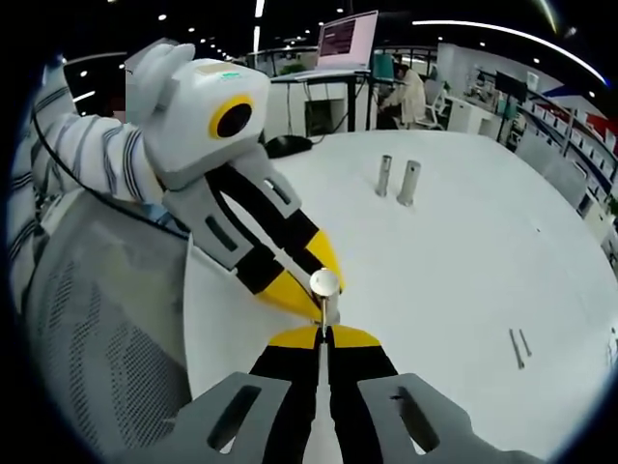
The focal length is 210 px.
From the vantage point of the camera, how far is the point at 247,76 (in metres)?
0.074

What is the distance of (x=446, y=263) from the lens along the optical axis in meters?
0.204

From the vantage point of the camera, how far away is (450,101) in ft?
7.449

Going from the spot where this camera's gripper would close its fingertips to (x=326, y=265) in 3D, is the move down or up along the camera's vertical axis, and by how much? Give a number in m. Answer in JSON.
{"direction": "up", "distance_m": 0.041}

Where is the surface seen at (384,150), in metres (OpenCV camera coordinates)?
(0.149, -0.194, 0.420)

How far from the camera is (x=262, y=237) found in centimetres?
24.6

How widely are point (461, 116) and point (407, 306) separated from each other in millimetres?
3519

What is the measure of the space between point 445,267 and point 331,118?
2327mm

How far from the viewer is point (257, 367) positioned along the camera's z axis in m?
0.063

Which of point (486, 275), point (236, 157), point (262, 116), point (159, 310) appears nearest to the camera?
point (262, 116)

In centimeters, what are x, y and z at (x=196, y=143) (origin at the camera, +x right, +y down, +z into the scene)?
(-6.1, -4.6, 8.0)

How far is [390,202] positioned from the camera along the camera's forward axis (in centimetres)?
28.4

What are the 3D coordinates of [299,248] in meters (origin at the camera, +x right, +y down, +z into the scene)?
(-0.014, 0.009, 0.141)

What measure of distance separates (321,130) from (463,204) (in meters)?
2.268

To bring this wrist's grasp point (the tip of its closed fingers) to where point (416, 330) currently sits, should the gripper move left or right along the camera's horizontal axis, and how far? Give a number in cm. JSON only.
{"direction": "right", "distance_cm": 8.4}

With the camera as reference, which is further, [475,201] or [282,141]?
[282,141]

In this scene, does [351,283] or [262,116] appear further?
[351,283]

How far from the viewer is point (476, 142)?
1.812ft

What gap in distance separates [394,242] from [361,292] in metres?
0.080

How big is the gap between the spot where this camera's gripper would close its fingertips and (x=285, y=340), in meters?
0.046

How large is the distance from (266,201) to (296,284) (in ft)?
0.202

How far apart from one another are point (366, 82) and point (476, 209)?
1.939 m

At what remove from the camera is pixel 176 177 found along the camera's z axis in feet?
0.287

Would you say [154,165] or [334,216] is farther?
[334,216]

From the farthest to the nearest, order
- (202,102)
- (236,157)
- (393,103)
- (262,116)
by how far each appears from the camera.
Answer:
(393,103)
(236,157)
(262,116)
(202,102)

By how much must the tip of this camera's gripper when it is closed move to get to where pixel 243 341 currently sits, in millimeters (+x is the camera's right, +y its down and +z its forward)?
(-72, 33, 31)

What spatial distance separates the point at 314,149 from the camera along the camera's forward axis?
0.425m
